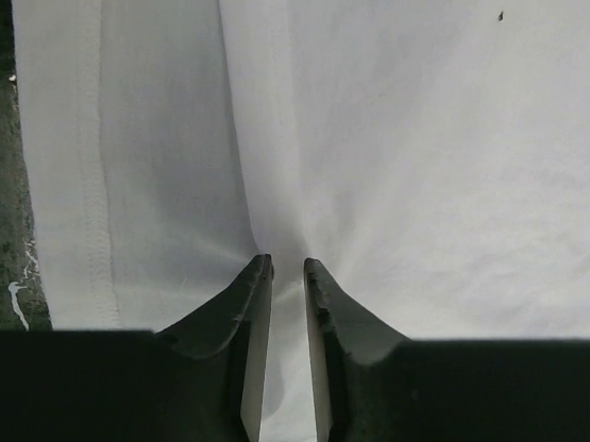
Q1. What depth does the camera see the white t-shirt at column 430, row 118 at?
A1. About 15.6 cm

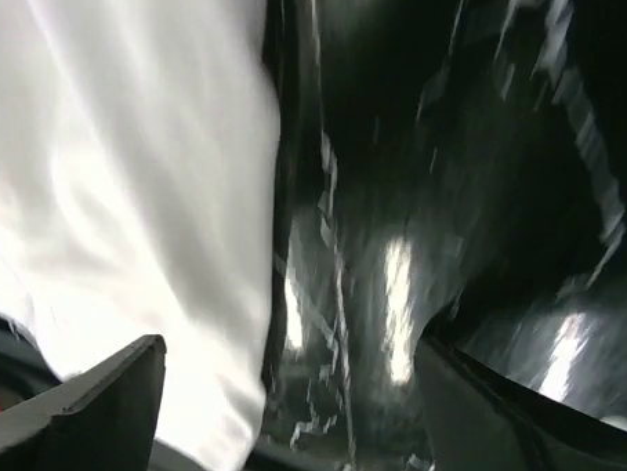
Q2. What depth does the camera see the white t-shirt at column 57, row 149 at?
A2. About 15.5 cm

